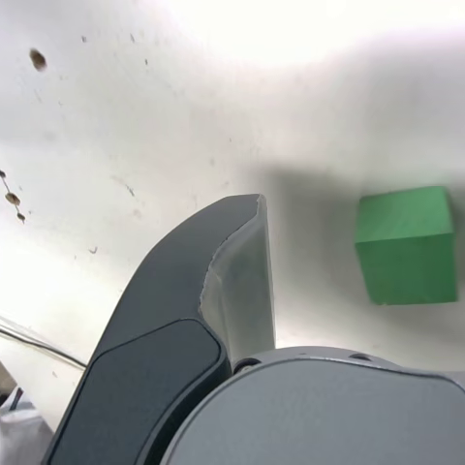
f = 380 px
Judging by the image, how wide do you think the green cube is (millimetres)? 40
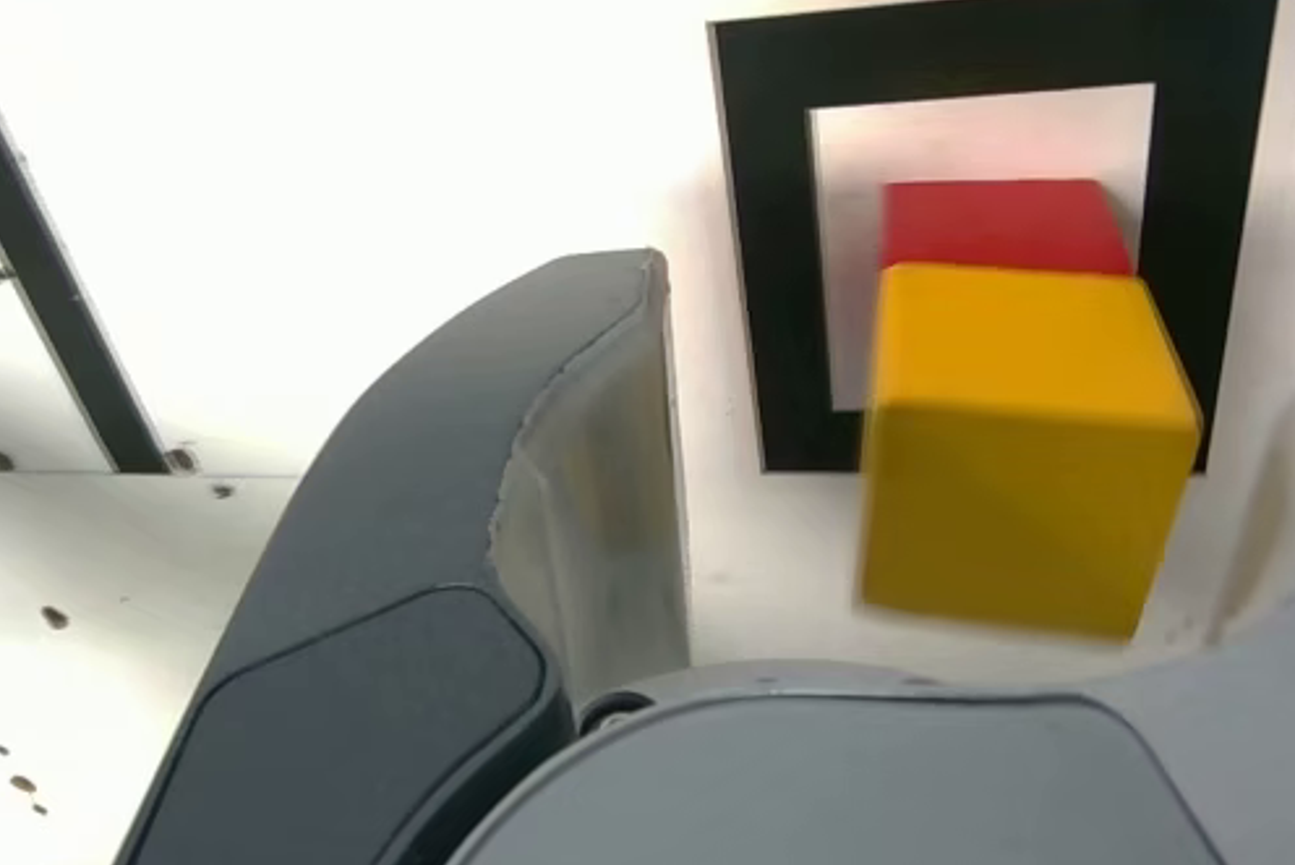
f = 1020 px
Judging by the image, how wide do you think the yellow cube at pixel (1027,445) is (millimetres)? 41
